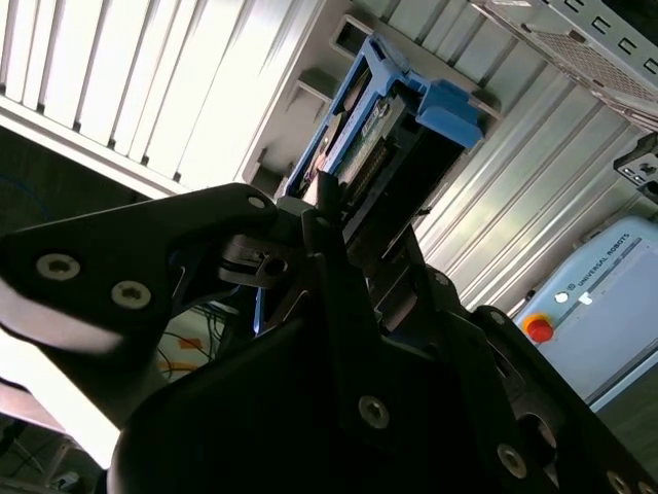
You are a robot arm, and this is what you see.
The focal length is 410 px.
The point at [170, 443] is 41.2 cm above the tabletop.
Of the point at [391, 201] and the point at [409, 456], the point at [391, 201] is lower.
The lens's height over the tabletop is 44.3 cm.
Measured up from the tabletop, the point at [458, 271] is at 0.0 cm.
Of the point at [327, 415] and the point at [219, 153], the point at [327, 415] is higher.
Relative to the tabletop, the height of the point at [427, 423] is 39.7 cm.
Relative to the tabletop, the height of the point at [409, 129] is 31.6 cm.
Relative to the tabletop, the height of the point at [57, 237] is 38.3 cm.
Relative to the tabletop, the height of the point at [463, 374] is 38.5 cm.
